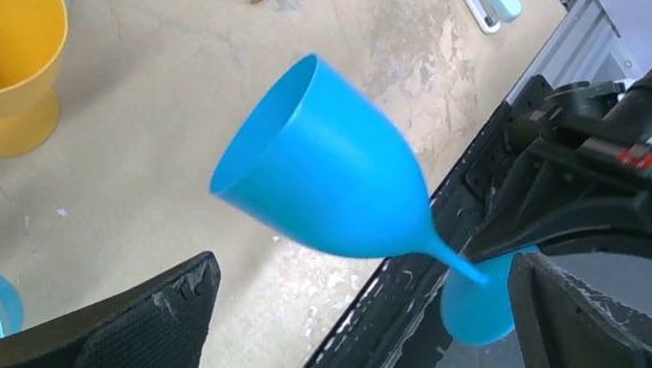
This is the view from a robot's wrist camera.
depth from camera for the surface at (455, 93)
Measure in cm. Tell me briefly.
From the viewpoint of this photo, the surface at (455, 93) is 58.8 cm away.

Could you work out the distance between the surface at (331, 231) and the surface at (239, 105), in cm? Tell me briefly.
The straight-line distance between the surface at (331, 231) and the surface at (239, 105) is 27.5 cm.

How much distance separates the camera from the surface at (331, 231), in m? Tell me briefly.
From the viewpoint of this photo, the surface at (331, 231) is 0.233 m away.

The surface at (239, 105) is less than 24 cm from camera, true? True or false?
False.

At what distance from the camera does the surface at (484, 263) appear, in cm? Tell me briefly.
The z-distance from the camera to the surface at (484, 263) is 30.8 cm.

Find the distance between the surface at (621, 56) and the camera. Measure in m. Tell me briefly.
The z-distance from the camera to the surface at (621, 56) is 0.728 m.

